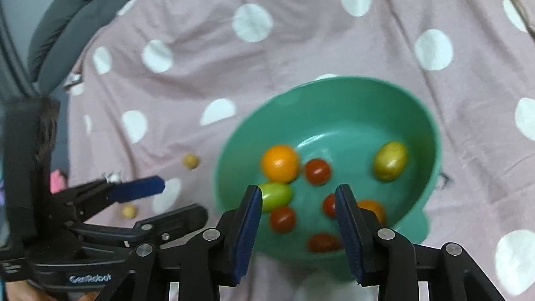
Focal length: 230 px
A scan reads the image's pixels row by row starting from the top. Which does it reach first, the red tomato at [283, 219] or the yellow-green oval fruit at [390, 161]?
the yellow-green oval fruit
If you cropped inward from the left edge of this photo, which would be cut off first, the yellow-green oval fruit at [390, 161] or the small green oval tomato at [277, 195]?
the small green oval tomato
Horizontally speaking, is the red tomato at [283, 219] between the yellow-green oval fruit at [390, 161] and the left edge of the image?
yes
